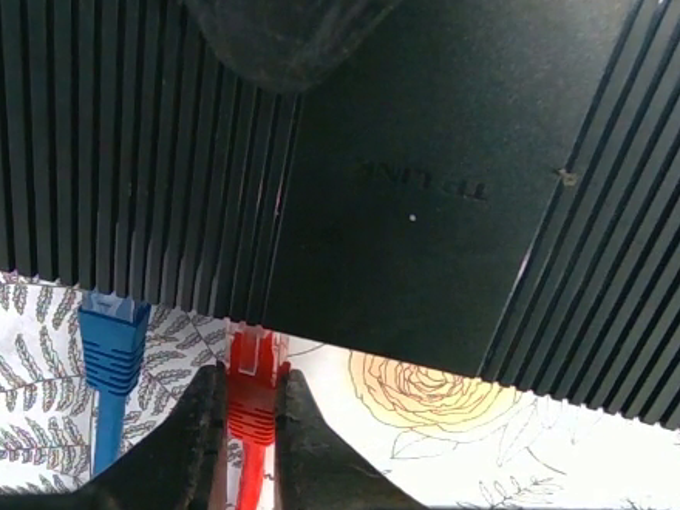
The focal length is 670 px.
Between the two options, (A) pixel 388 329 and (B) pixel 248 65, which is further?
(A) pixel 388 329

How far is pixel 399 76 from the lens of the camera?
0.098m

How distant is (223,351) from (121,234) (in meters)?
0.049

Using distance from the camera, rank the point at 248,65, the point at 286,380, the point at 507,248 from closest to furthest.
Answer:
the point at 248,65
the point at 507,248
the point at 286,380

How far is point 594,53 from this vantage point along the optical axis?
9.6 centimetres

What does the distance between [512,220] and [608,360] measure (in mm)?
30

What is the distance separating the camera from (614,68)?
0.096m

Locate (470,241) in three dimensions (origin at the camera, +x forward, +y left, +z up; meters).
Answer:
(0.108, -0.020, 0.002)

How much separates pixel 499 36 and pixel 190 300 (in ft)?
0.217

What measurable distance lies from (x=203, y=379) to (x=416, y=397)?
0.169 feet

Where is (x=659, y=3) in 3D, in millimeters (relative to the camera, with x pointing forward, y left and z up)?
(94, -41, 33)

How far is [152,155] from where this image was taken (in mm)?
106

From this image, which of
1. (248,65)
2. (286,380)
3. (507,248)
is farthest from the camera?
(286,380)

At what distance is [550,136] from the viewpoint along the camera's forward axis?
10.0 cm

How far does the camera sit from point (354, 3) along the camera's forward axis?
7.0 centimetres

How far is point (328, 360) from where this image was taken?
5.94 inches

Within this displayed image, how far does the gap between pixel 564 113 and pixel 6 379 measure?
145mm

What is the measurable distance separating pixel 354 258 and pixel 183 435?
3.9 cm

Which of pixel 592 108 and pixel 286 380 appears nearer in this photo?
pixel 592 108

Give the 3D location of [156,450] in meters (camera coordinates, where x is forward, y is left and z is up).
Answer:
(0.091, 0.026, -0.028)

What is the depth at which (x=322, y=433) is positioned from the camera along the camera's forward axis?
3.98 inches

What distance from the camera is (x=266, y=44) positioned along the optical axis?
77mm

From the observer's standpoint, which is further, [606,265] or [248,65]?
[606,265]
